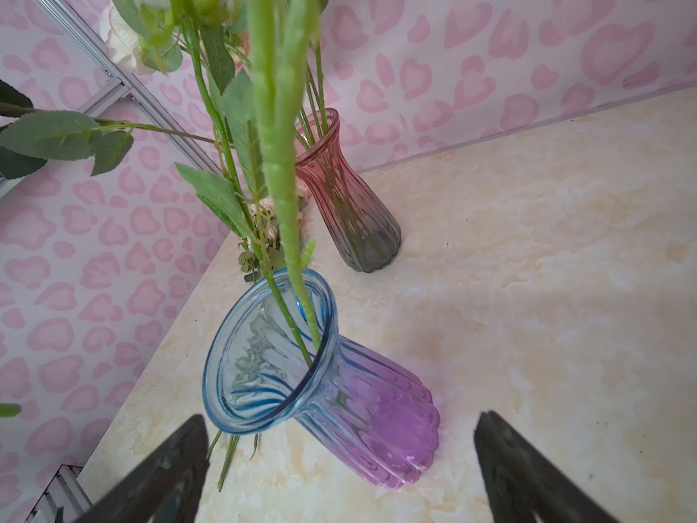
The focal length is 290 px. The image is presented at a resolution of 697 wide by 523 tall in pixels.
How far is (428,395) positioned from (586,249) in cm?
23.2

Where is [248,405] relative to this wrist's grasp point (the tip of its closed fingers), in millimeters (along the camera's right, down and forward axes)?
(-56, 30, 79)

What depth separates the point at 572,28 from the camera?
40.1 centimetres

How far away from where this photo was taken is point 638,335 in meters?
0.27

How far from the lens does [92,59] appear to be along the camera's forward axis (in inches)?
25.85

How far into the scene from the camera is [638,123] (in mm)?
388

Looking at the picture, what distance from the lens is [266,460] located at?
376 mm

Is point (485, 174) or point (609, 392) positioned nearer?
point (609, 392)

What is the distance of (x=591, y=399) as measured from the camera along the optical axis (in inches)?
10.14

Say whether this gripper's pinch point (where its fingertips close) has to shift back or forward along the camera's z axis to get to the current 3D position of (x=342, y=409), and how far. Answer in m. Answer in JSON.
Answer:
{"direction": "forward", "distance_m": 0.106}

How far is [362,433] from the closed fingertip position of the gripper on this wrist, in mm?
143

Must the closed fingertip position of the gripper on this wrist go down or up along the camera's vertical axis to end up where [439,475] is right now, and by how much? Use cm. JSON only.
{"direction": "down", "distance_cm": 14.0}

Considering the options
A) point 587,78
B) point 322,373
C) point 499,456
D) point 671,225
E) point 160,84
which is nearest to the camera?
point 499,456

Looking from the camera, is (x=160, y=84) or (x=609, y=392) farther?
(x=160, y=84)

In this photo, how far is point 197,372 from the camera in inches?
21.73

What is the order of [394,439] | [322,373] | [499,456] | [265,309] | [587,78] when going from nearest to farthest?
[499,456], [322,373], [265,309], [394,439], [587,78]

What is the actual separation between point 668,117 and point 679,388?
1.063ft

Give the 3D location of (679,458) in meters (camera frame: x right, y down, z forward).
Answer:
(0.239, 0.133, 0.216)

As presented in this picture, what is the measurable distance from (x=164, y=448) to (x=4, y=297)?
30.62 inches

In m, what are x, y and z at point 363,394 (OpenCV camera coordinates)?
(0.011, 0.090, 0.212)

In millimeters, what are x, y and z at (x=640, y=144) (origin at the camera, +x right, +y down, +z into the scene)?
(360, -135, 370)

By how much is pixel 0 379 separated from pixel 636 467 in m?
0.94

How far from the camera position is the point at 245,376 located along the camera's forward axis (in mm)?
196

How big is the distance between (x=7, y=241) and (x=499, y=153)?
0.92 metres

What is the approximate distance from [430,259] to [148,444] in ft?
1.86

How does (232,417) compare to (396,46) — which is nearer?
(232,417)

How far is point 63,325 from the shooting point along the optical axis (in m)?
0.61
